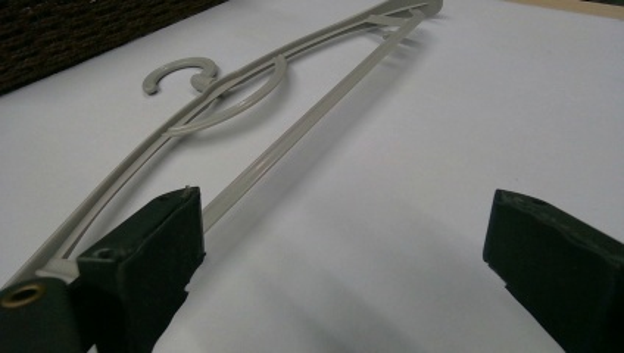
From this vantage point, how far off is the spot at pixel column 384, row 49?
It's about 10.3in away.

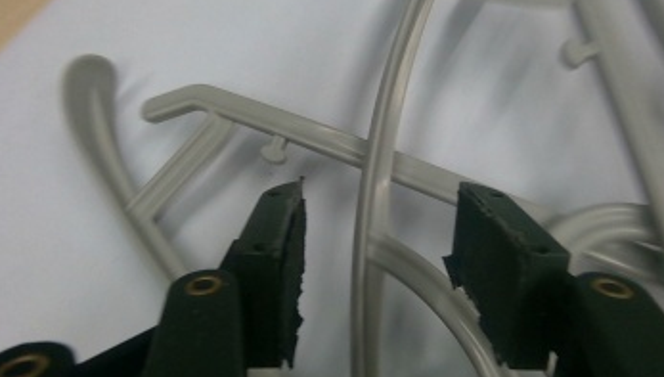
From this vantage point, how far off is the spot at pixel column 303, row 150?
It's about 7.1in away.

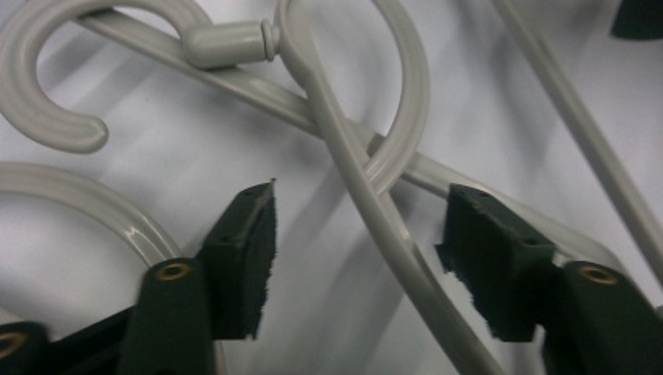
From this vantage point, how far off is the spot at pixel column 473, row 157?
It's about 5.8in away.

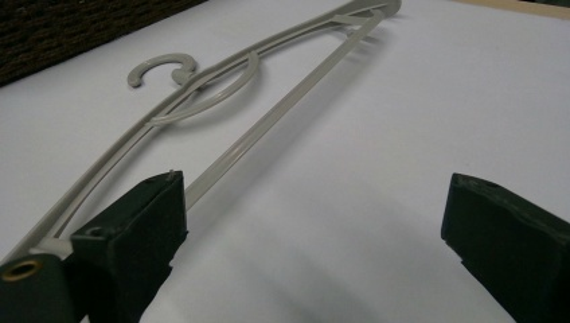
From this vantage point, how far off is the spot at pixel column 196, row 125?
It's about 9.1in away.

